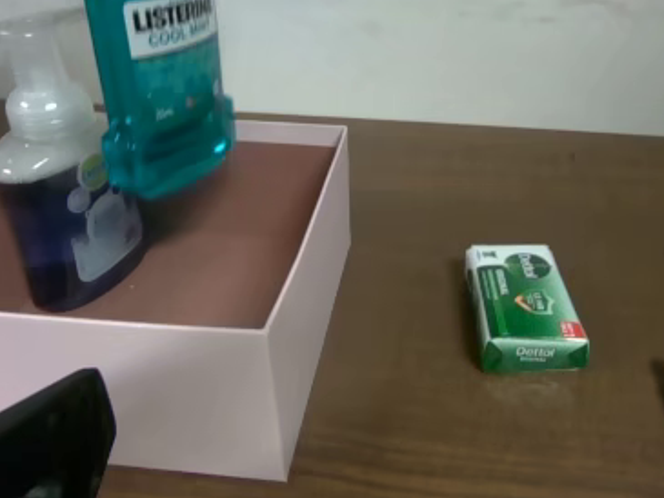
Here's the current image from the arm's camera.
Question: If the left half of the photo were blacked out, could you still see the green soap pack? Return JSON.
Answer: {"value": "yes"}

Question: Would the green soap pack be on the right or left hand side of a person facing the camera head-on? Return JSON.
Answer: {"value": "left"}

